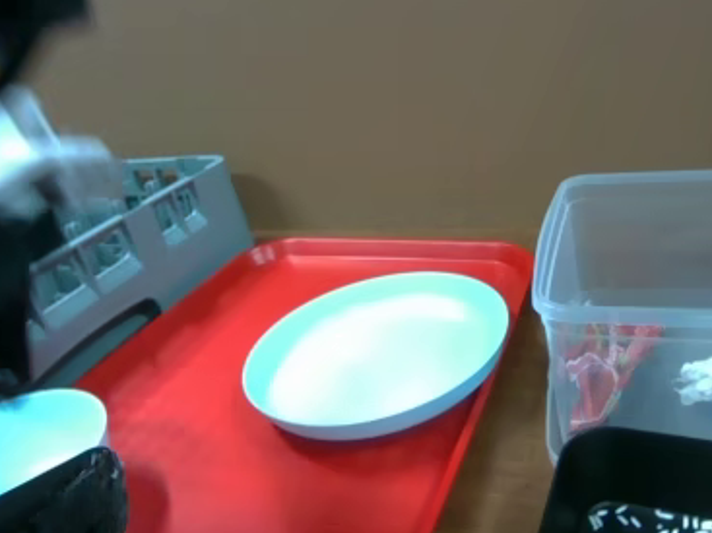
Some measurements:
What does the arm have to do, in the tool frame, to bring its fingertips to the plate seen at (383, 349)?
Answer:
left by 3.4 centimeters, down by 18.6 centimeters, forward by 31.7 centimeters
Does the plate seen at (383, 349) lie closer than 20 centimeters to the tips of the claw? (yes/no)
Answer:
no
